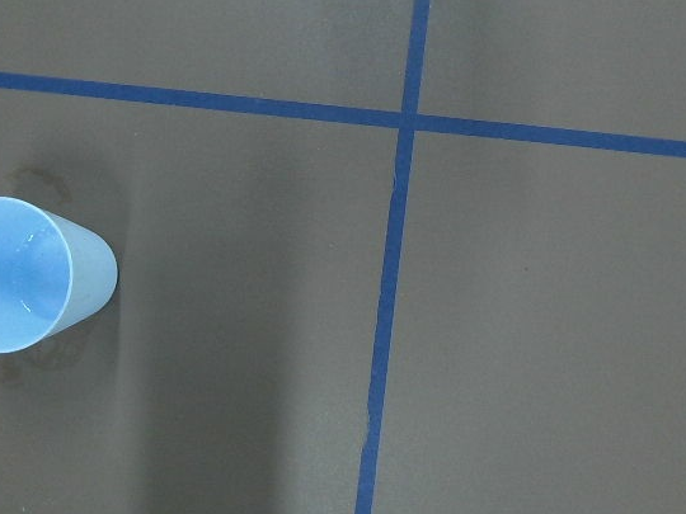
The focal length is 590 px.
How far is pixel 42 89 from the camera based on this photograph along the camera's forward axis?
1.205ft

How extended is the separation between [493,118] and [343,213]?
0.361 feet

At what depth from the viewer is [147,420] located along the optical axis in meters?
0.365

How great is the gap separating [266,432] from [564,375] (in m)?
0.188

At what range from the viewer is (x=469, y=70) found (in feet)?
1.203

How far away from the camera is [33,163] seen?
1.207 ft

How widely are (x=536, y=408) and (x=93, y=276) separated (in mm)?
274

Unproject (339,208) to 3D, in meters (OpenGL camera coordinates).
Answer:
(-0.002, 0.030, -0.366)

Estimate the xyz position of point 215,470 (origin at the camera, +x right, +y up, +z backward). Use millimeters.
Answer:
(-80, -134, -365)

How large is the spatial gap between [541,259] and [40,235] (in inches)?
12.19

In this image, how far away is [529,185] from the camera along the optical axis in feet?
1.201

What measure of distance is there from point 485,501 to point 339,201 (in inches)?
8.17

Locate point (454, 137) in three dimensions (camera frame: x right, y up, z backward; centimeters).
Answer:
(6.9, 7.4, -36.6)

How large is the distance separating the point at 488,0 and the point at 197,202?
0.724ft

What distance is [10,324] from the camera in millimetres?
323

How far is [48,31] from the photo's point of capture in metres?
0.368

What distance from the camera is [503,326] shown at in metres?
0.365

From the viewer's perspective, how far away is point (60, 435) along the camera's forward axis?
0.365m
